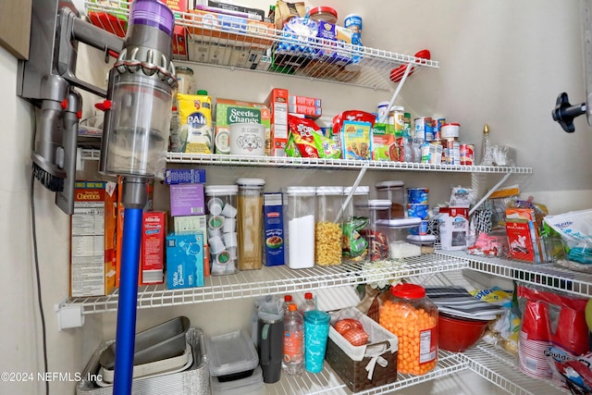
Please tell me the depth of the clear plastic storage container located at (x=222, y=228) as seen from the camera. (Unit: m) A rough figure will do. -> 1.12
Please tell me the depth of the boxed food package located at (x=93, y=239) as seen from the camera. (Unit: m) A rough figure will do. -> 0.94
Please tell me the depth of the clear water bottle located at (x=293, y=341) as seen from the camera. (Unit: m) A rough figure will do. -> 1.16
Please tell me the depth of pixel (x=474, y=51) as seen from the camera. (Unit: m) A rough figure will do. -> 1.35
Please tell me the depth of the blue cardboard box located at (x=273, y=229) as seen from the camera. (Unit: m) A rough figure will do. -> 1.19
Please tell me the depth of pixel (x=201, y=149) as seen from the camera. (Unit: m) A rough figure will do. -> 1.03
